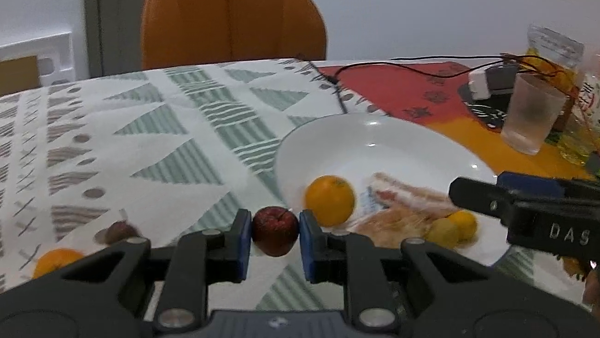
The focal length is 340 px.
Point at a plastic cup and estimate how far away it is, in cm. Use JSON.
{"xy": [534, 108], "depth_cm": 37.6}
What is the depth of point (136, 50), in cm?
155.5
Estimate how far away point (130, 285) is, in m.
0.072
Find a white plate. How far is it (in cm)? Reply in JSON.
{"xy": [350, 145], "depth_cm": 32.5}
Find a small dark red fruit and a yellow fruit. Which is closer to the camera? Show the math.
Small dark red fruit: at (274, 224), depth ≈ 13.3 cm
Yellow fruit: at (330, 195), depth ≈ 23.7 cm
Comparison: 13.3 < 23.7
Closer to the camera: small dark red fruit
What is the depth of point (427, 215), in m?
0.250
